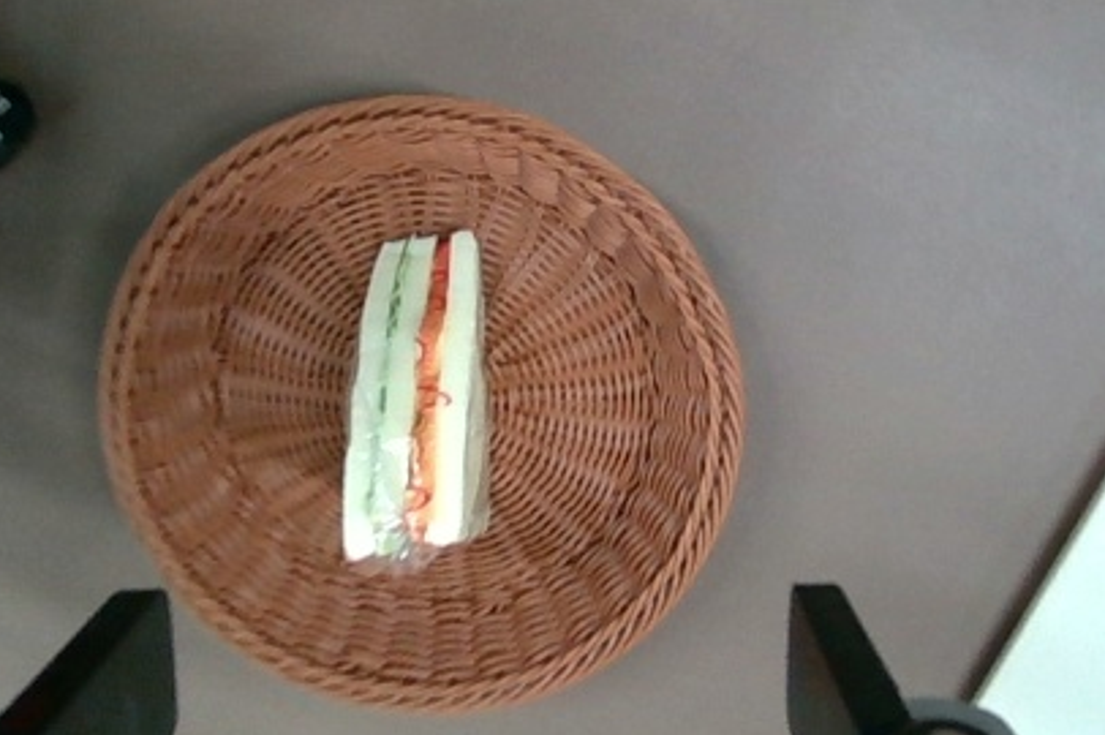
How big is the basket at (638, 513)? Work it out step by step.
Physical size ≈ 29.1 cm
Edge pixels: (102, 404), (741, 404)
Size in the image = 741 - 102 = 639 px
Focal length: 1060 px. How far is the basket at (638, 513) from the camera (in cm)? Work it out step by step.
Distance from the camera = focal length * physical size / size in the image = 1060 * 29.1 / 639 = 48.3 cm
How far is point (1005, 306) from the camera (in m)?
0.523
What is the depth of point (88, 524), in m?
0.547
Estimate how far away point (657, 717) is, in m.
0.563
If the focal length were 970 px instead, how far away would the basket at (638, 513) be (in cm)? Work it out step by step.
Distance from the camera = focal length * physical size / size in the image = 970 * 29.1 / 639 = 44.2 cm
